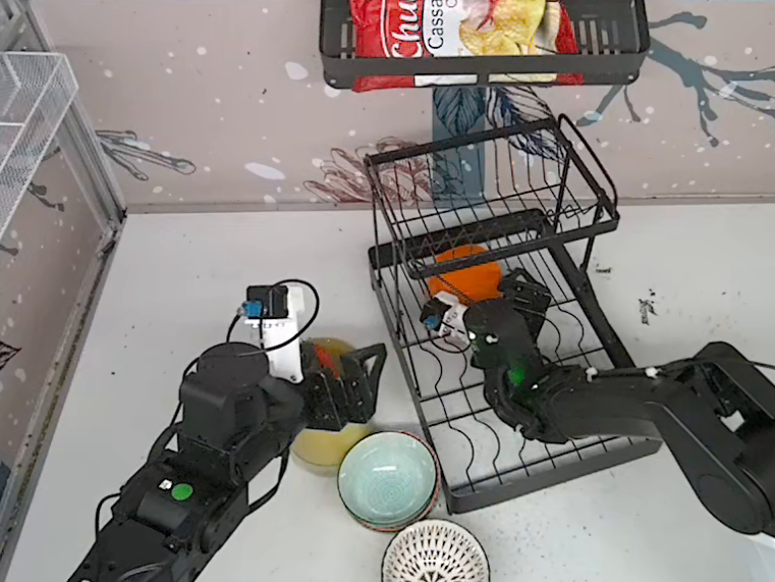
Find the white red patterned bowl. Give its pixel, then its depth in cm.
(430, 568), 81.7 cm
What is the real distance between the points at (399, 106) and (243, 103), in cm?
23.7
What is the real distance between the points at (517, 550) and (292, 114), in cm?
69.9
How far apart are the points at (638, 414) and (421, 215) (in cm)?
44.1
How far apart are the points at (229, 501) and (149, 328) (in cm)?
57.6
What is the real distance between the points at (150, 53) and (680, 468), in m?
0.894
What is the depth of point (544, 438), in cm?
78.1
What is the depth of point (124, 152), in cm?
119.1
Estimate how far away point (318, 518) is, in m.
0.896
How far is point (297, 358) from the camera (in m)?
0.684
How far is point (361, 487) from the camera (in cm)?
87.0
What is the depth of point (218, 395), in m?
0.562
